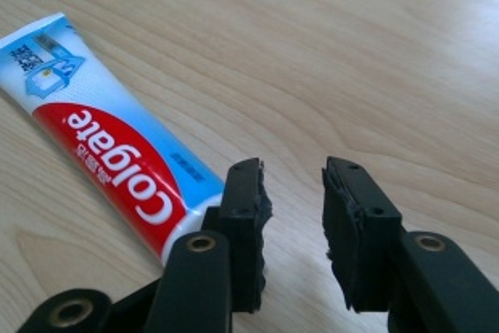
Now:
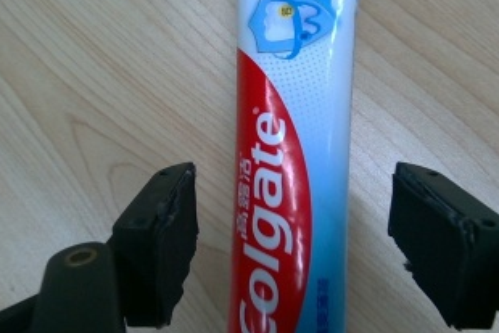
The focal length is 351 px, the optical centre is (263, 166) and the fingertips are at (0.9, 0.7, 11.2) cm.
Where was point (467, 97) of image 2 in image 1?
[243, 97]
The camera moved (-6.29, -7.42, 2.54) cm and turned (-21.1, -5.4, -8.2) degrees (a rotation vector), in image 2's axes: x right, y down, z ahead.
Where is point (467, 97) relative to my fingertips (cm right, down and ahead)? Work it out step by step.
In image 1: (243, 97)
Lens distortion: small
Without the rotation = (243, 97) rotated by (21.1, 5.4, 8.2) degrees = (298, -55)
Parallax in x = 298 − 467 = -169 px
Pixels from centre = 298 − 263 = 35 px
Depth = (focal length × move right − pixels from centre × move ahead) ÷ parallax = (351 × (-6.29) − 35 × 2.54) ÷ (-169) = (-2207.79 − 88.9) ÷ (-169) = -2296.69 ÷ (-169) = 13.6 cm
Right of the camera = (x − centre x) × depth ÷ focal length = (467 − 263) × 13.6 ÷ 351 = 7.9 cm
Down from the camera = (y − centre y) × depth ÷ focal length = (97 − 166) × 13.6 ÷ 351 = -2.7 cm
Offset = (right, down, depth) − fingertips = (7.9, -2.7, 13.6) − (0.9, 0.7, 11.2) = (7.0, -3.4, 2.4) cm
Between the fingers? no
